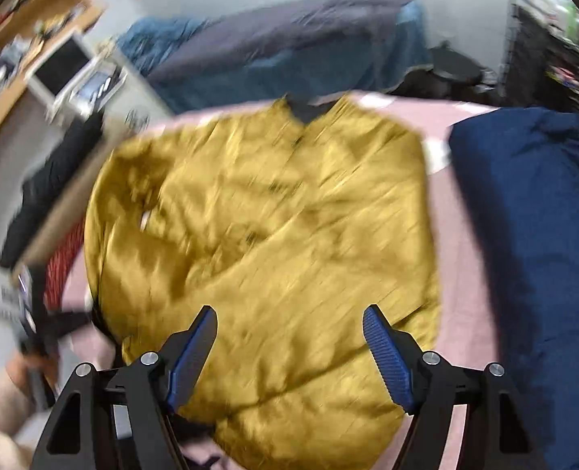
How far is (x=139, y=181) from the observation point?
1.355 ft

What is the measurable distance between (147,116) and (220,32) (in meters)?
0.61

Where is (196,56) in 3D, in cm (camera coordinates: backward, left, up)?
(-92.1, 45.3, 88.4)

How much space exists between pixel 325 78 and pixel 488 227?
84.6 centimetres

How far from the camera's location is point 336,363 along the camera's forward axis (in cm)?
21.8

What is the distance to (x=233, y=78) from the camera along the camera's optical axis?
0.97 meters

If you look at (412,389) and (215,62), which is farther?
(215,62)

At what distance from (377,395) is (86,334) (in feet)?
1.60

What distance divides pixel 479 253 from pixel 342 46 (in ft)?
2.54

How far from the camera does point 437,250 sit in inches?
9.59

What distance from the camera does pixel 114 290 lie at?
27.5 cm

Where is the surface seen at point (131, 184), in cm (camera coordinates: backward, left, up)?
(-40.3, 30.6, 9.9)

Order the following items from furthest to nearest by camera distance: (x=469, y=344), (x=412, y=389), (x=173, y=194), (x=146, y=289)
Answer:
1. (x=173, y=194)
2. (x=146, y=289)
3. (x=469, y=344)
4. (x=412, y=389)

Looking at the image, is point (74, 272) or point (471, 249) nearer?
point (471, 249)

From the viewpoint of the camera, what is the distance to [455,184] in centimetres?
26.7

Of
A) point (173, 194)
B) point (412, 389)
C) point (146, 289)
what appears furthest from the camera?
point (173, 194)

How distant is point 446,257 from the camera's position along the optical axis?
236mm

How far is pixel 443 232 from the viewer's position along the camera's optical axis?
0.817 feet

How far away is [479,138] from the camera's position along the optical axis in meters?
0.21

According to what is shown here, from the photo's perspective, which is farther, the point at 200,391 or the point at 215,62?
the point at 215,62

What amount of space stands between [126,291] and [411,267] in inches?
13.55

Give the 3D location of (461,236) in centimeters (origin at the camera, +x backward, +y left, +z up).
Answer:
(-23.8, -20.1, -0.1)

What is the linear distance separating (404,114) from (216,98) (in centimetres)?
111.3
